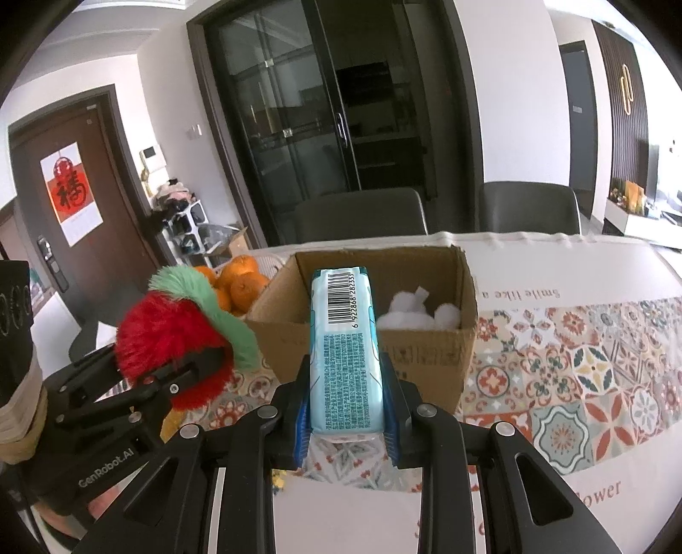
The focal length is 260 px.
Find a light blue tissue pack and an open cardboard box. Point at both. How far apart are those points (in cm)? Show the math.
Light blue tissue pack: pixel (343, 345), depth ≈ 9.4 cm
Open cardboard box: pixel (426, 353), depth ≈ 21.7 cm
Difference in the image plane ≈ 7.9 cm
Depth difference = 21.7 - 9.4 = 12.3 cm
Straight-line distance = √(difference in the image plane² + depth difference²) = √(7.9² + 12.3²) = 14.6 cm
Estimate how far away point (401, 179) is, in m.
2.960
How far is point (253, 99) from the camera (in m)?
1.238
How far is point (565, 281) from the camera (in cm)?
40.3
